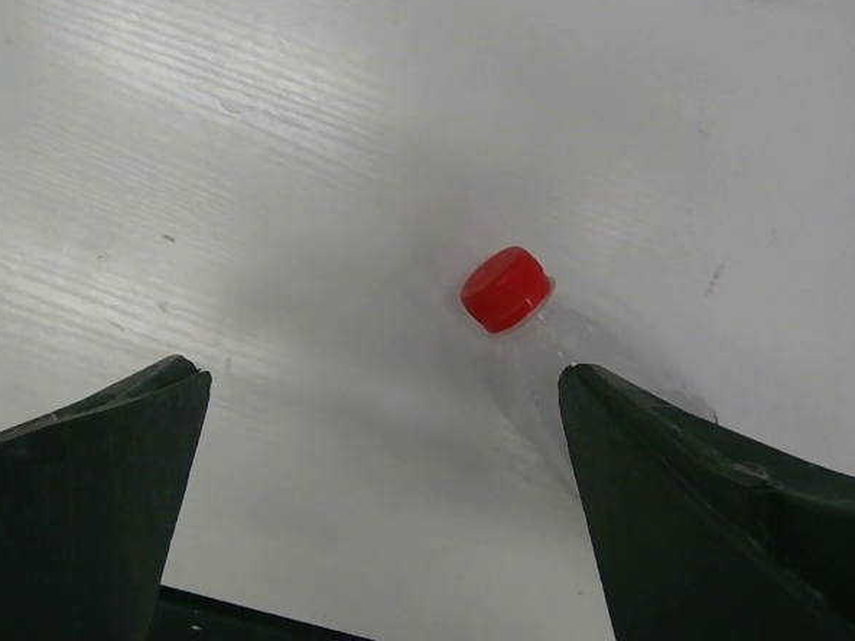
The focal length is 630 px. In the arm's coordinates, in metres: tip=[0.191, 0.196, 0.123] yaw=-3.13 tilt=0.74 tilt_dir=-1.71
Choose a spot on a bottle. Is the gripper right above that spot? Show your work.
Bottle: at (546, 338)
Going straight down, the gripper lands at: (347, 296)
Offset right in the image ≈ 0.088 m
Offset up in the image ≈ -0.020 m
Image right, in the arm's axes = (cos(yaw), sin(yaw)) = (cos(-3.13), sin(-3.13)) = (-1.000, -0.012)
Image up, in the arm's axes = (-sin(yaw), cos(yaw)) = (0.012, -1.000)
Move = offset right × image right + offset up × image up = 0.088 × (-1.000, -0.012) + (-0.020) × (0.012, -1.000) = (-0.088, 0.019) m
Goal = tip + move = (0.191, 0.196) + (-0.088, 0.019) = (0.103, 0.215) m
Distance to move = √((-0.088)² + 0.019²) = 0.090 m
Lined up (within 0.02 m)? 0.090 ≥ 0.02, so no
